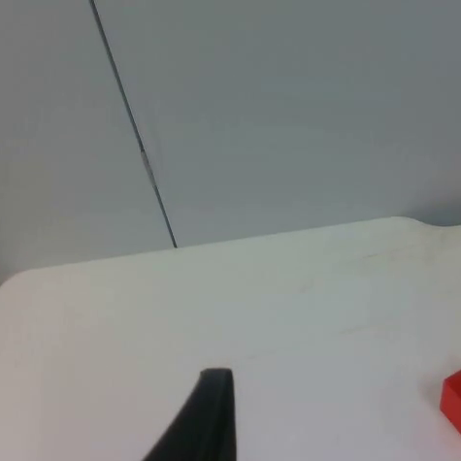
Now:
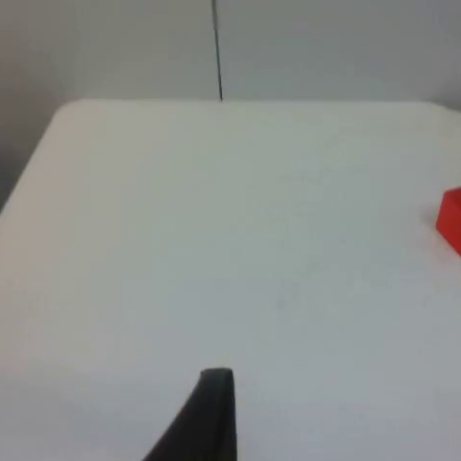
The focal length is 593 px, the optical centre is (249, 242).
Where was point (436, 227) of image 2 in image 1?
[440, 409]
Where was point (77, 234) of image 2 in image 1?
out of view
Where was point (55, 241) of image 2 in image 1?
out of view
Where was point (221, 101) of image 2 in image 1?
[174, 249]
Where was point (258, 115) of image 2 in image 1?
[219, 263]
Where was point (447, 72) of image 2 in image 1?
[419, 187]
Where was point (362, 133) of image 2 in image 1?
[337, 272]
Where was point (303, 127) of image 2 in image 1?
[271, 273]
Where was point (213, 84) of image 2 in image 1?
[164, 235]
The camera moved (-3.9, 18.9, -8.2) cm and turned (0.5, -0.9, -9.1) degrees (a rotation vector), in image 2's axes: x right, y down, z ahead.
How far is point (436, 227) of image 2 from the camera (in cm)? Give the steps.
Match in image 1: (440, 409)
Lens distortion: small
Corrected for the turn = (440, 409) rotated by (-0.5, 0.9, 9.1) degrees = (421, 444)
Shift in y = 444 - 227 = 217 px
Pixels from centre = 444 - 242 = 202 px
Depth = (focal length * move down - pixels from centre * move ahead) / shift = (593 * 18.9 - 202 * (-8.2)) / 217 = (11207.7 - (-1656.4)) / 217 = 12864.1 / 217 = 59.3 cm
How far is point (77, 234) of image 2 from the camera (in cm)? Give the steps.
Match in image 1: out of view, so can't triangulate
Depth ~ 60.5 cm
